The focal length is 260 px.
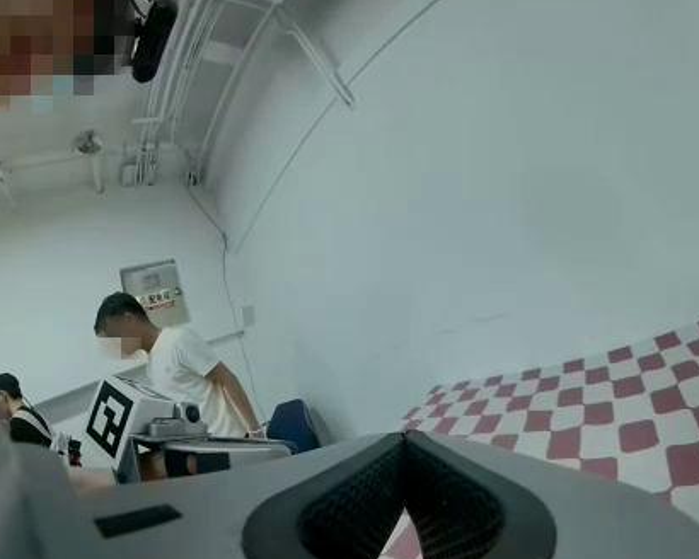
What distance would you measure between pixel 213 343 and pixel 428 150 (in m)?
2.076

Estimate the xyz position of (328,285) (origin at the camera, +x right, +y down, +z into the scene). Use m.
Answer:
(-0.112, 0.030, 1.368)

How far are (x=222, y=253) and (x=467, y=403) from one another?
2357mm

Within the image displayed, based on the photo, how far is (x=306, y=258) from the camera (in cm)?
147.5

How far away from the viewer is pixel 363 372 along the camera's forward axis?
1.290 meters

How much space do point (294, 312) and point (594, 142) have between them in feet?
5.530

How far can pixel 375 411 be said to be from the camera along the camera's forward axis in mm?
1281

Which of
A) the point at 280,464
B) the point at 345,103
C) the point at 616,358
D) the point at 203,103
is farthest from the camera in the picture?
the point at 203,103

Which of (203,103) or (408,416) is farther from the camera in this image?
(203,103)

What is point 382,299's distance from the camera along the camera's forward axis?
1.110 meters

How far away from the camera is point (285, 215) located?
61.67 inches

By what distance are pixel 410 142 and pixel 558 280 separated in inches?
27.95

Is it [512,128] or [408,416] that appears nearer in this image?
[512,128]

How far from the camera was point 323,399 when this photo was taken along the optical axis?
65.04 inches

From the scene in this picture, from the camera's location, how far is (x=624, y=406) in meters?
0.289

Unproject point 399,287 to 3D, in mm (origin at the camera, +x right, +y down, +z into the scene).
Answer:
(202, 30, 1031)

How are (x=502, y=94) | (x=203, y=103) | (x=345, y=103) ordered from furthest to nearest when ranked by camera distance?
(x=203, y=103) > (x=345, y=103) > (x=502, y=94)

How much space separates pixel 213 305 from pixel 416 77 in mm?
2154

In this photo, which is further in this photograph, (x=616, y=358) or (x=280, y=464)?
(x=616, y=358)

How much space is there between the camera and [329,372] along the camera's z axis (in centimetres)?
152.0

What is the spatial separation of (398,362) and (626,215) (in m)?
1.011

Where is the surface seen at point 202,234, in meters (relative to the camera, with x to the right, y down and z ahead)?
(-1.366, -0.424, 2.323)

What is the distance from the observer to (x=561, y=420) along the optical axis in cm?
38.1
